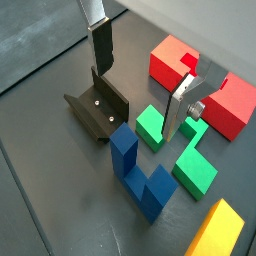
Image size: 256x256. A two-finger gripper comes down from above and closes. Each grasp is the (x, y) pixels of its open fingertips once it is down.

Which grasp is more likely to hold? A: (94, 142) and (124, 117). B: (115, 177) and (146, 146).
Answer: B

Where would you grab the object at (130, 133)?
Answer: [[131, 203], [162, 161]]

